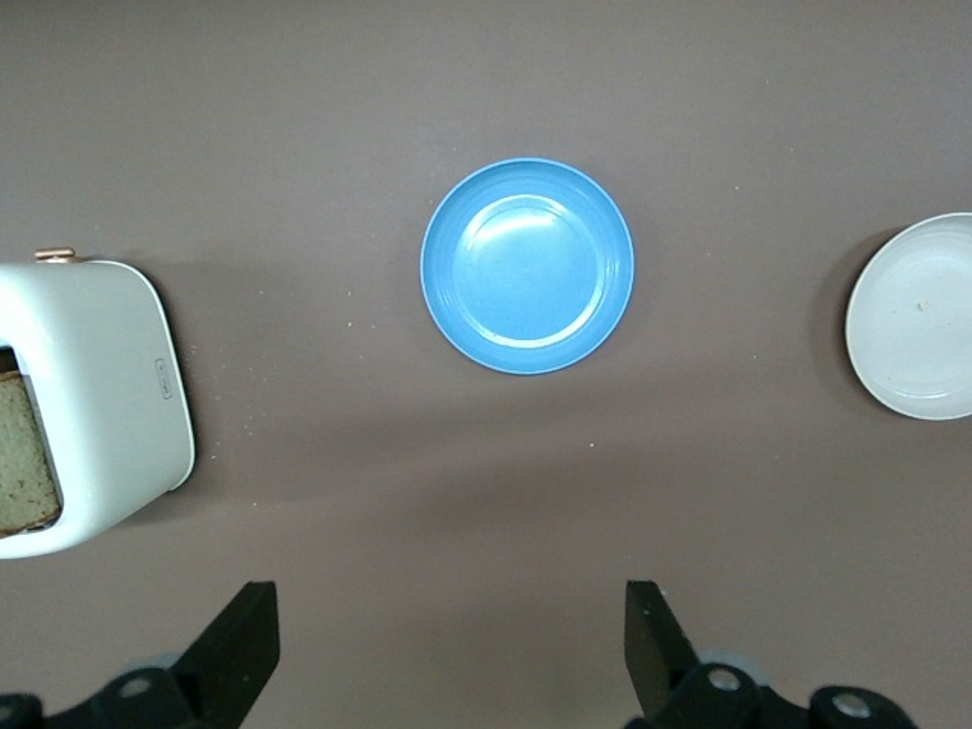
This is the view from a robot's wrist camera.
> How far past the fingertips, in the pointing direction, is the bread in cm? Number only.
26.6
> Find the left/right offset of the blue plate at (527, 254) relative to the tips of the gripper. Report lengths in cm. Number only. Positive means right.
+4.4
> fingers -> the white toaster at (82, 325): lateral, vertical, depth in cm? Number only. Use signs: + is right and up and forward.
-30.3, +7.2, +29.0
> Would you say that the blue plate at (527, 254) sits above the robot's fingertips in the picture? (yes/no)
Yes
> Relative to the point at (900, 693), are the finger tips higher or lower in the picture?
Higher
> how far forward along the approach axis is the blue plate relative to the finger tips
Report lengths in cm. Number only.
40.6
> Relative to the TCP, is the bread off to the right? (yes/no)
No
